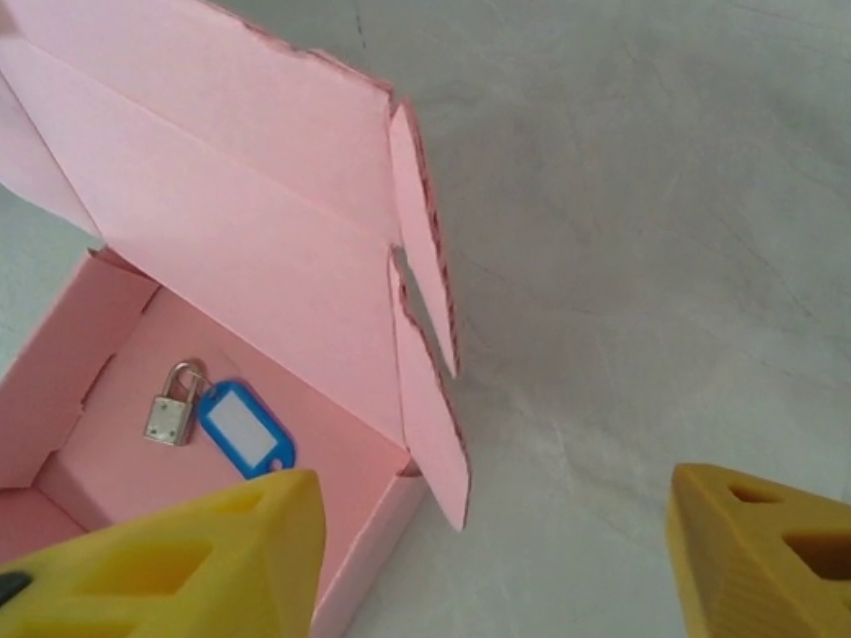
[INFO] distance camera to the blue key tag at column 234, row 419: 254mm
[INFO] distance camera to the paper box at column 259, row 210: 141mm
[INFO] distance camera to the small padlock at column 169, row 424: 256mm
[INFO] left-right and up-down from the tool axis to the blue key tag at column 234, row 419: Left 101mm, then down 96mm
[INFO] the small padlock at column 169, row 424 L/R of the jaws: Left
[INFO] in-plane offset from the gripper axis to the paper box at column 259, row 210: Left 51mm, then up 20mm
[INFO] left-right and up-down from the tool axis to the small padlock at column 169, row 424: Left 128mm, then down 99mm
